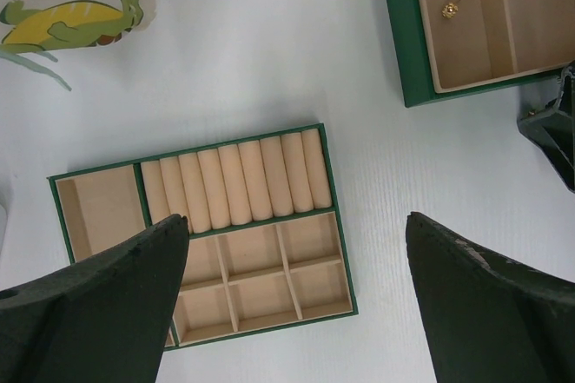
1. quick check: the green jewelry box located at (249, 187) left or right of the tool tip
left
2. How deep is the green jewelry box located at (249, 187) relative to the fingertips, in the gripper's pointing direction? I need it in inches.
about 3.9 in
